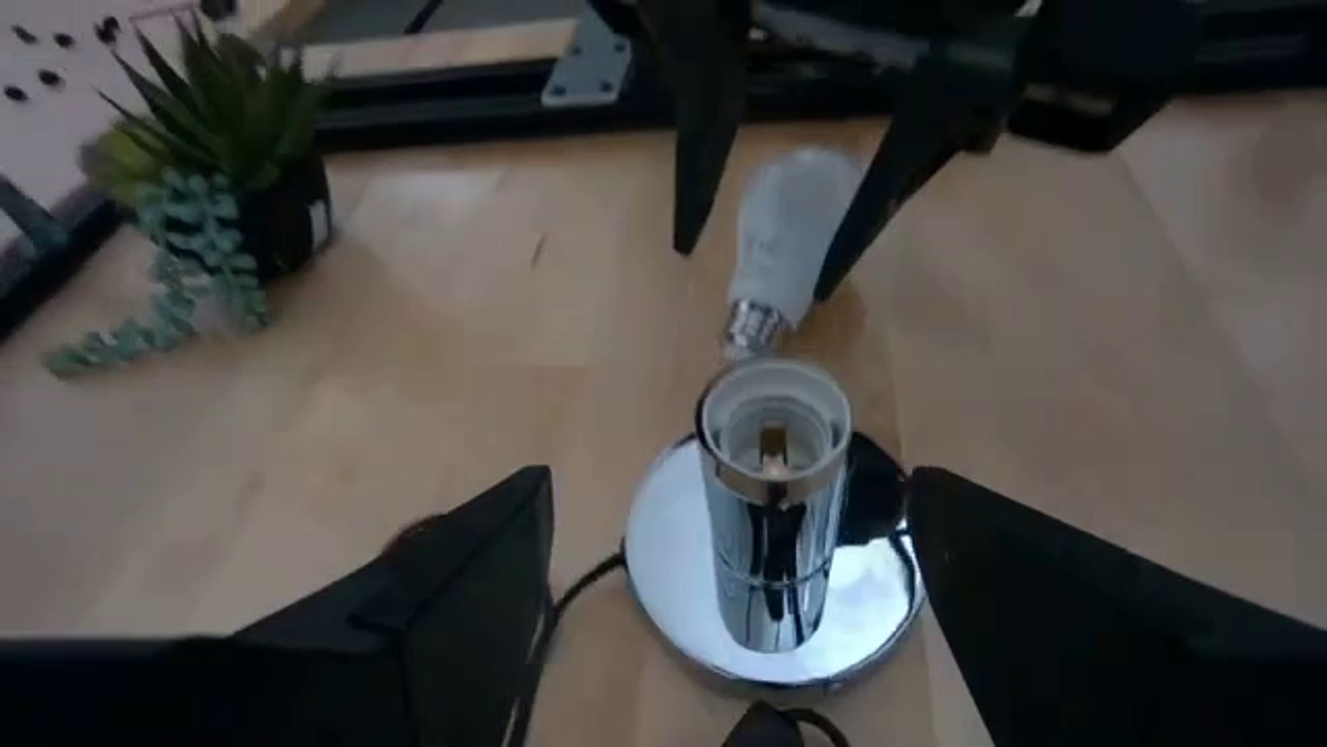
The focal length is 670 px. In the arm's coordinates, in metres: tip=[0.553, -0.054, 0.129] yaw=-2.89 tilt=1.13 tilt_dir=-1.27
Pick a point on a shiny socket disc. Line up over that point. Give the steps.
Shiny socket disc: at (873, 600)
Going straight down, the gripper lands at: (747, 717)
Gap right in the image ≈ 0.039 m
Gap up in the image ≈ 0.029 m
Image right, in the arm's axes = (cos(yaw), sin(yaw)) = (cos(-2.89), sin(-2.89)) = (-0.969, -0.249)
Image up, in the arm's axes = (-sin(yaw), cos(yaw)) = (0.249, -0.969)
Move = gap right × image right + gap up × image up = 0.039 × (-0.969, -0.249) + 0.029 × (0.249, -0.969) = (-0.031, -0.038) m
New position = tip + move = (0.553, -0.054) + (-0.031, -0.038) = (0.522, -0.092) m
Distance to move = √((-0.031)² + (-0.038)²) = 0.049 m
Lined up before the move (within 0.02 m)? 0.049 ≥ 0.02, so no
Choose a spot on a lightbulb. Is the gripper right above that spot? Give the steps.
Lightbulb: at (803, 185)
Going straight down, the gripper lands at: (747, 717)
Gap right in the image ≈ 0.035 m
Gap up in the image ≈ 0.164 m
Image right, in the arm's axes = (cos(yaw), sin(yaw)) = (cos(-2.89), sin(-2.89)) = (-0.969, -0.249)
Image up, in the arm's axes = (-sin(yaw), cos(yaw)) = (0.249, -0.969)
Move = gap right × image right + gap up × image up = 0.035 × (-0.969, -0.249) + 0.164 × (0.249, -0.969) = (0.007, -0.168) m
New position = tip + move = (0.553, -0.054) + (0.007, -0.168) = (0.560, -0.222) m
Distance to move = √(0.007² + (-0.168)²) = 0.168 m
Lined up (within 0.02 m)? 0.168 ≥ 0.02, so no
